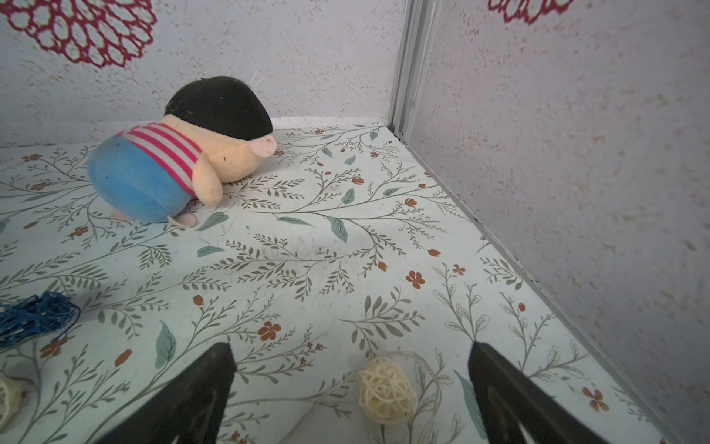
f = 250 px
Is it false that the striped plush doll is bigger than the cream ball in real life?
no
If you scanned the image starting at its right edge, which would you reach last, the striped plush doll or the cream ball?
the striped plush doll
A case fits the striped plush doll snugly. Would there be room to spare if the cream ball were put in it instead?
yes
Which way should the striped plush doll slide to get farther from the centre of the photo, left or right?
left
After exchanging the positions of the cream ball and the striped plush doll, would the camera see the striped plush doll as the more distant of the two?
no
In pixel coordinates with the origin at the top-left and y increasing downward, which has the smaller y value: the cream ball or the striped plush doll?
the striped plush doll
